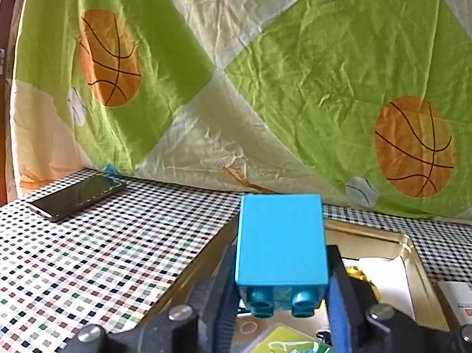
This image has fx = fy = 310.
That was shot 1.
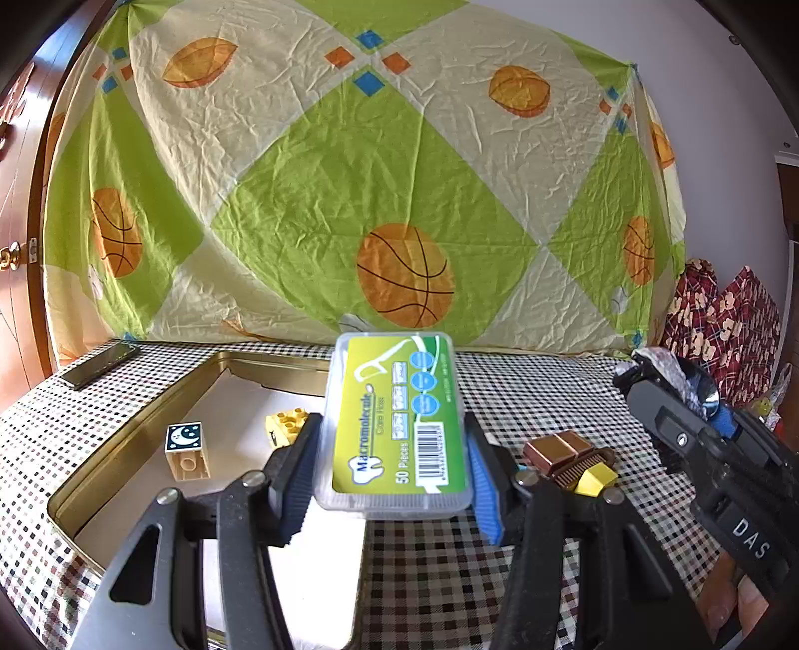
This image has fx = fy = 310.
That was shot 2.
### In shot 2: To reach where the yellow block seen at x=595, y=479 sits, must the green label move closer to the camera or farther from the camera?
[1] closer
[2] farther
2

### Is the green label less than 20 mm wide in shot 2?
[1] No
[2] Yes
1

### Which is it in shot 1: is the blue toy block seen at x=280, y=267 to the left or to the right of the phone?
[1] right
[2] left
1

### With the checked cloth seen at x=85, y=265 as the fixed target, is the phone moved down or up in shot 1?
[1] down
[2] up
1

